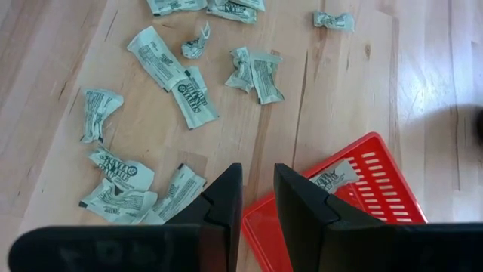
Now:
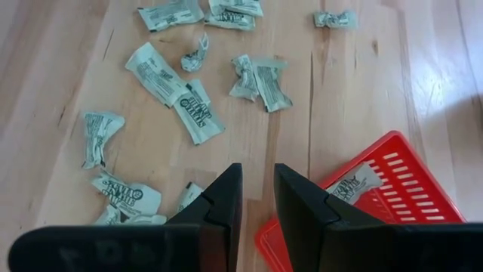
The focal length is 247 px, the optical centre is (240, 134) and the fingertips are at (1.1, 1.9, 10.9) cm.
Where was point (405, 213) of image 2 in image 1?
[376, 207]
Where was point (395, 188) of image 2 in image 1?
[369, 184]
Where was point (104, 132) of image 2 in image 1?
[104, 110]
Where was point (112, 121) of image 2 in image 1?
[112, 99]
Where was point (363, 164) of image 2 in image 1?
[343, 160]
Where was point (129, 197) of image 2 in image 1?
[124, 173]
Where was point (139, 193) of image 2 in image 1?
[134, 170]
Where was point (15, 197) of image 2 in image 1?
[14, 164]
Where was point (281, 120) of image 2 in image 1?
[272, 113]
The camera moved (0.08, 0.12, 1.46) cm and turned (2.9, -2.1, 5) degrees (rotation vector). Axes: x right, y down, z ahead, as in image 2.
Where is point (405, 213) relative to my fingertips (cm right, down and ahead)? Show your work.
In image 1: (376, 207)
Lens distortion: small
Corrected for the turn = (376, 207) rotated by (-2.9, 2.1, -5) degrees = (397, 209)
Parallax in x = 397 - 405 = -8 px, too small to triangulate
Depth by eye ≈ 23.0 cm
Right of the camera ≈ 15.6 cm
Down from the camera ≈ 7.4 cm
Offset = (right, down, depth) - fingertips = (15.6, 7.4, 23.0) - (1.1, 1.9, 10.9) = (14.5, 5.5, 12.1) cm
Would closing now pinch that exact spot? no
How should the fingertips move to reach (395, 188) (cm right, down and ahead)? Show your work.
In image 1: (369, 184)
Lens distortion: small
Corrected for the turn = (369, 184) rotated by (-2.9, 2.1, -5) degrees = (387, 186)
Parallax in x = 387 - 395 = -8 px, too small to triangulate
Depth by eye ≈ 22.7 cm
Right of the camera ≈ 14.5 cm
Down from the camera ≈ 5.0 cm
Offset = (right, down, depth) - fingertips = (14.5, 5.0, 22.7) - (1.1, 1.9, 10.9) = (13.4, 3.1, 11.8) cm
Would closing now pinch that exact spot? no
